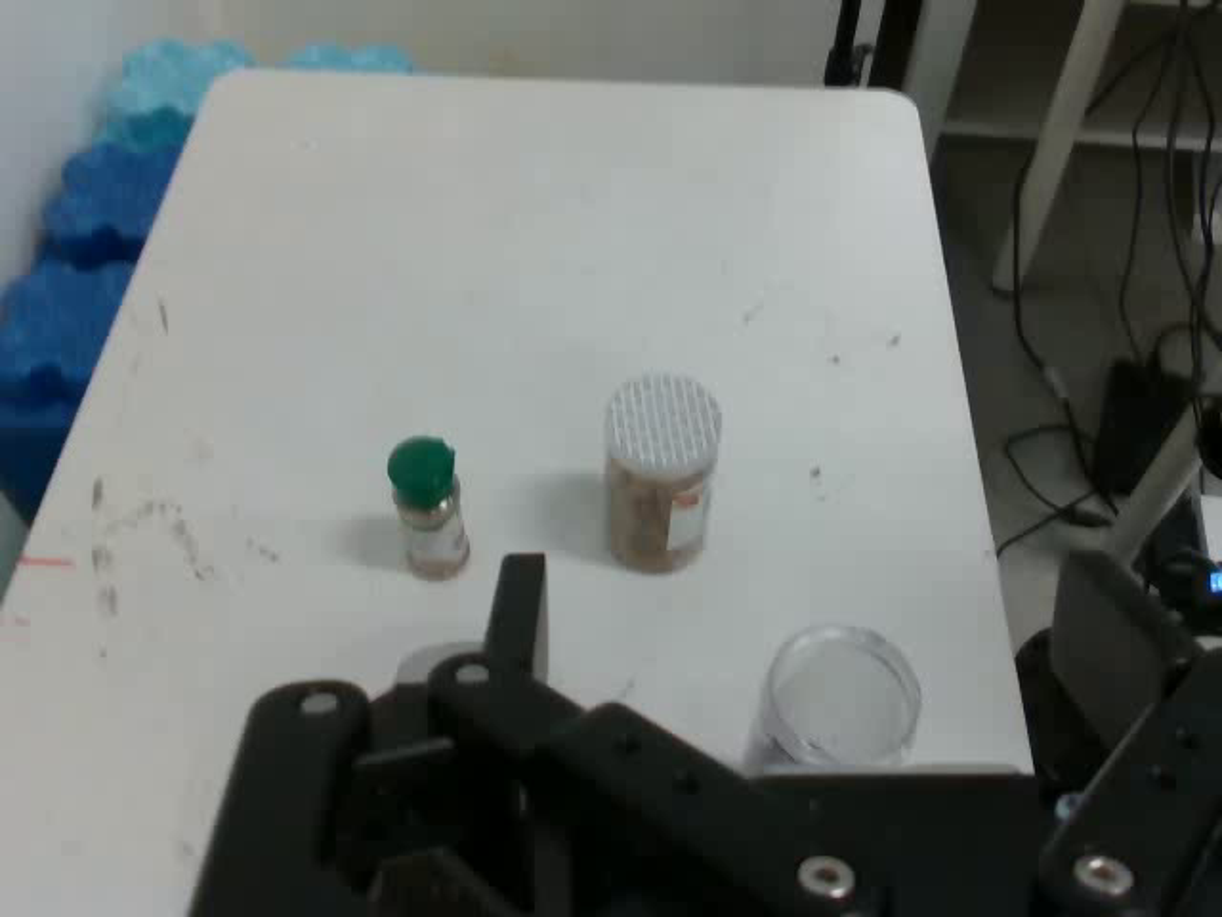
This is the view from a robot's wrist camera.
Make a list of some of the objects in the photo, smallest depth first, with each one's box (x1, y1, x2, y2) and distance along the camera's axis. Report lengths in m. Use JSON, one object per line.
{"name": "clear plastic container", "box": [745, 627, 920, 776], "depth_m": 0.481}
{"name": "clear plastic container", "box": [605, 374, 722, 571], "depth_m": 0.616}
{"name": "small green-capped bottle", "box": [388, 436, 470, 579], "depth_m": 0.621}
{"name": "blue foam block", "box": [0, 260, 134, 407], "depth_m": 0.880}
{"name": "blue foam block", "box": [44, 143, 181, 267], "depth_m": 0.965}
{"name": "blue foam block", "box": [101, 40, 254, 149], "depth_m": 1.066}
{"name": "blue foam block", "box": [284, 44, 414, 73], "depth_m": 1.107}
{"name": "black power adapter", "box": [1092, 361, 1191, 495], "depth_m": 1.421}

